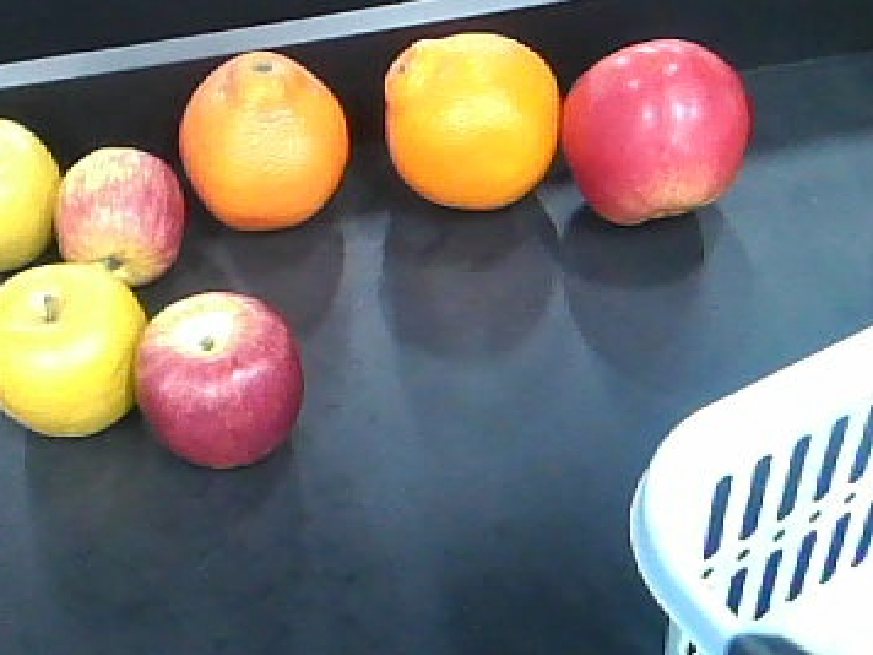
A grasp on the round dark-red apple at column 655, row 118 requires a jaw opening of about 93 millimeters.
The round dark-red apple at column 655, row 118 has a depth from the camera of 599 millimeters.
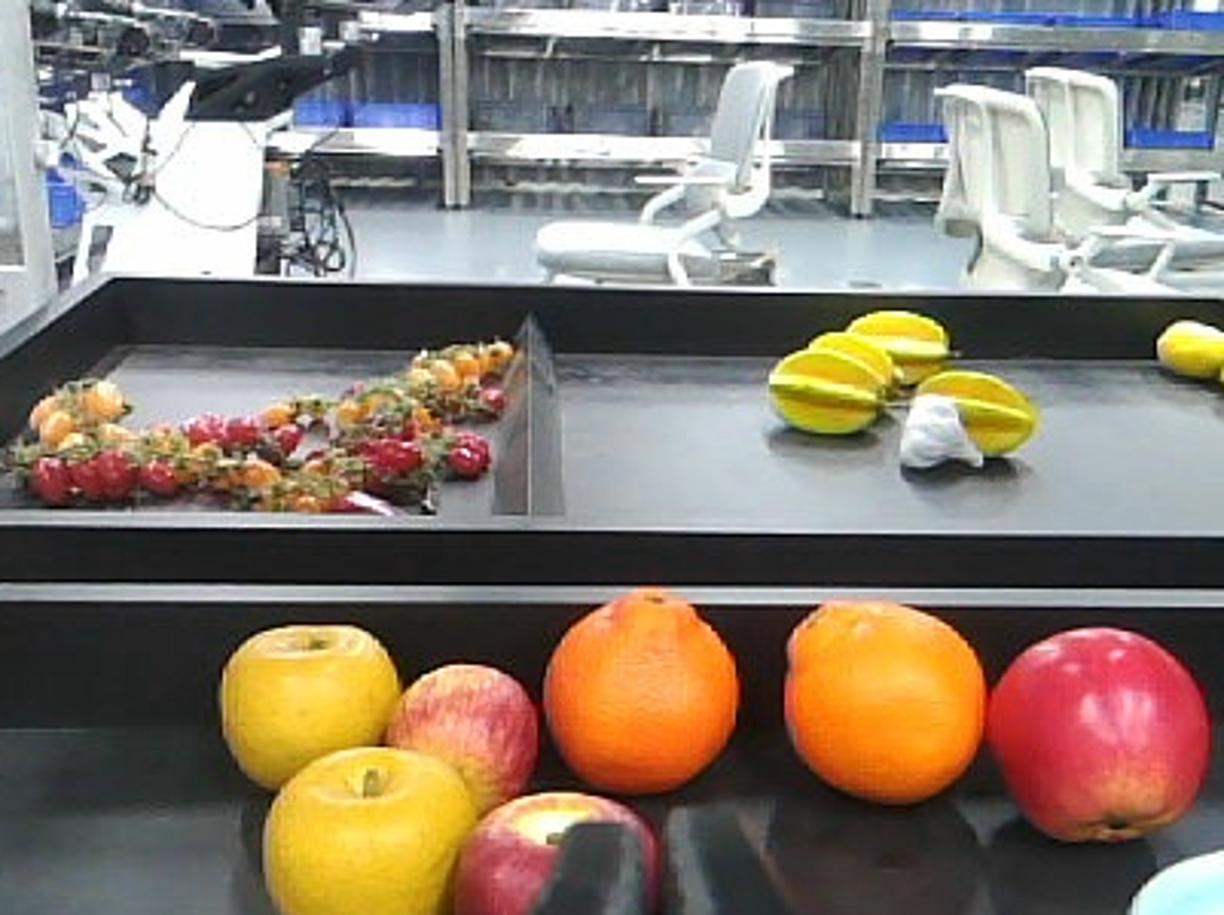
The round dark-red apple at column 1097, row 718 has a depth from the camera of 647 millimeters.
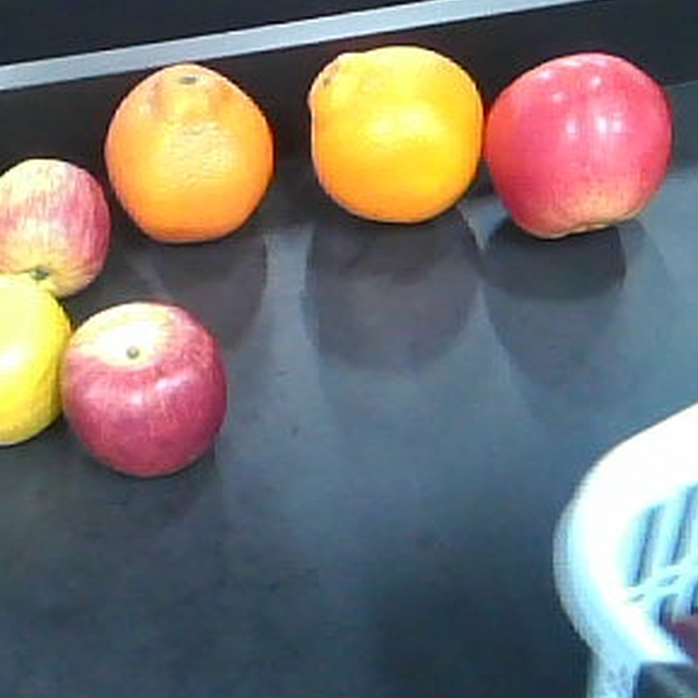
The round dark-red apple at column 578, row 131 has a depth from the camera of 595 millimeters.
